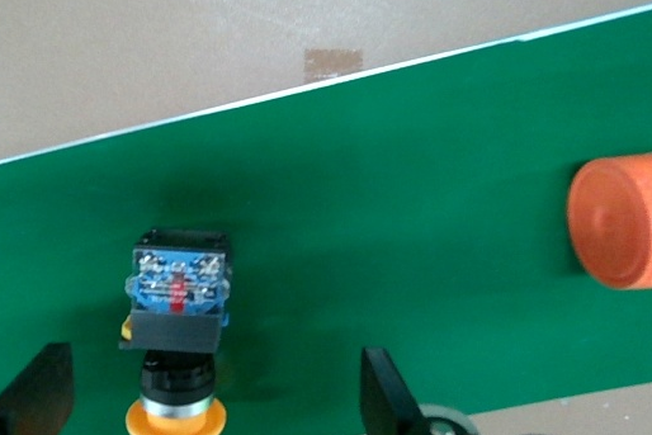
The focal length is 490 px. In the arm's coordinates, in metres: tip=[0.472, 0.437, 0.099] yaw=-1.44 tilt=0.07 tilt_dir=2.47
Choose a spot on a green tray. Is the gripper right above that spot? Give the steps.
Green tray: at (390, 203)
Going straight down, the gripper lands at: (229, 315)
Error right in the image ≈ 0.062 m
Error up in the image ≈ 0.045 m
Image right, in the arm's axes = (cos(yaw), sin(yaw)) = (cos(-1.44), sin(-1.44)) = (0.130, -0.991)
Image up, in the arm's axes = (-sin(yaw), cos(yaw)) = (0.991, 0.130)
Move = error right × image right + error up × image up = 0.062 × (0.130, -0.991) + 0.045 × (0.991, 0.130) = (0.053, -0.056) m
Target = tip + move = (0.472, 0.437) + (0.053, -0.056) = (0.525, 0.381) m
Length of the move = √(0.053² + (-0.056)²) = 0.077 m
Lined up (within 0.02 m)? 0.077 ≥ 0.02, so no
